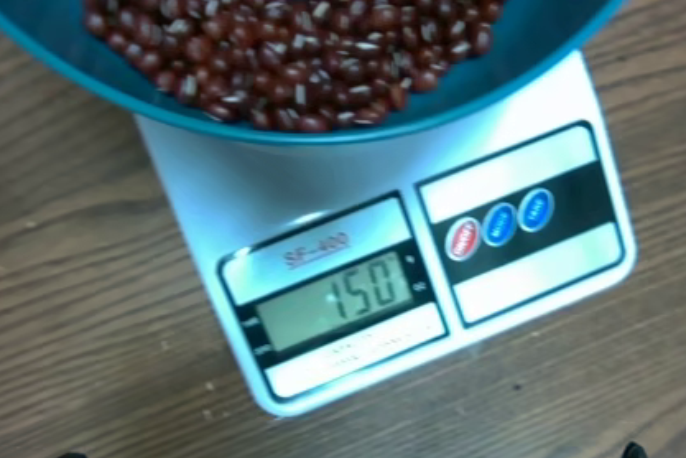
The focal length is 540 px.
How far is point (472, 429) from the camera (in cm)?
21.3
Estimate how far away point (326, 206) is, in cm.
18.3
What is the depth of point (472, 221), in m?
0.19
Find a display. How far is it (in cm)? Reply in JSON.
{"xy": [361, 292], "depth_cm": 19.0}
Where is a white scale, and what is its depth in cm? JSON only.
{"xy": [382, 251], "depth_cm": 18.8}
